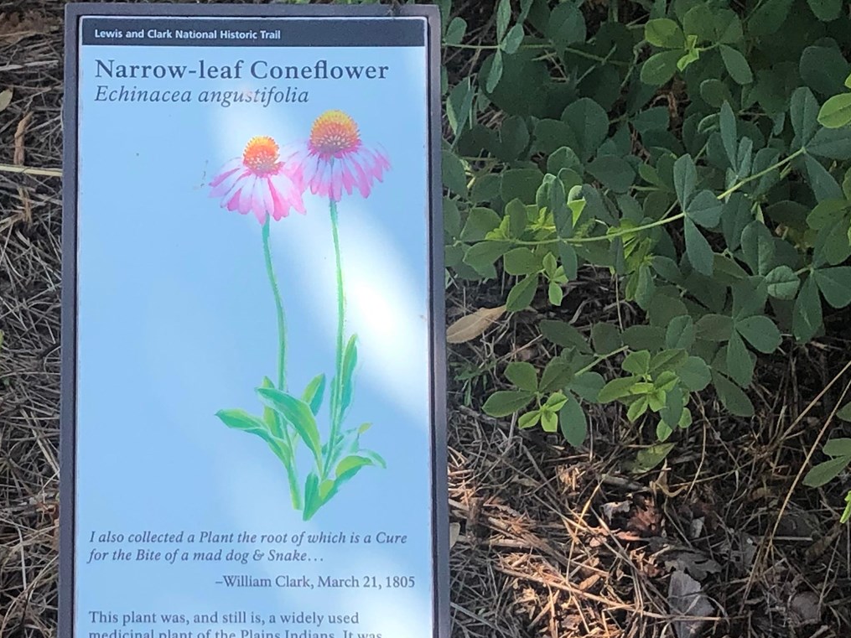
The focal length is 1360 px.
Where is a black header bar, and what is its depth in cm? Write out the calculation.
Position in the image: (251, 33)
Edge pixels: (80, 30), (423, 33)
Span in the image = √((423 - 80)² + (33 - 30)²) = 343 px
Physical span ≈ 17.6 cm
Depth = focal length · physical span / span in the image = 1360 · 17.6 / 343 = 69.8 cm
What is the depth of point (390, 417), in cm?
69.7
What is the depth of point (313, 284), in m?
0.694
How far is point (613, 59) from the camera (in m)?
0.832
